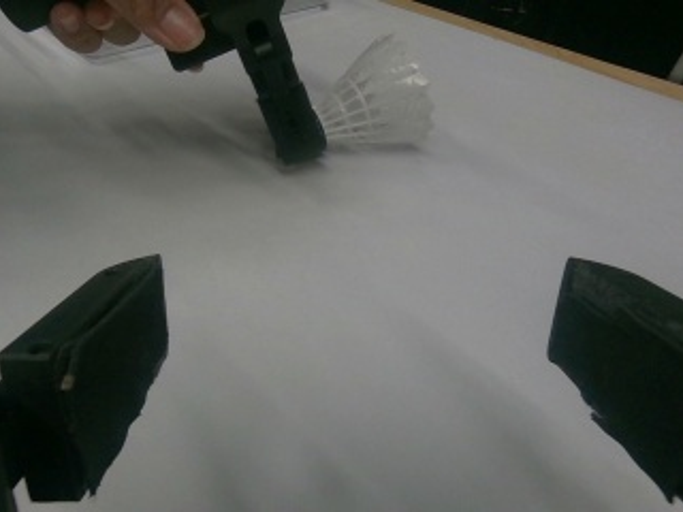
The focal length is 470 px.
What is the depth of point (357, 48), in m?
0.386
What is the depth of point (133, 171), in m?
0.247
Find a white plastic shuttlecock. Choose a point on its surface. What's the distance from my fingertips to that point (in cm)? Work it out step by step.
Where the fingertips would meet: pixel (347, 282), depth: about 11.2 cm
White plastic shuttlecock: pixel (376, 109), depth: about 24.8 cm
Forward = object depth - fingertip depth = 24.8 - 11.2 = 13.6 cm
Right of the fingertips: about 2.6 cm
Down from the fingertips: about -8.5 cm
Straight-line distance = sqrt(forward^2 + right^2 + down^2) = sqrt(13.6^2 + 2.6^2 + (-8.5)^2) = 16.2 cm
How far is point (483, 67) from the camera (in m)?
0.367
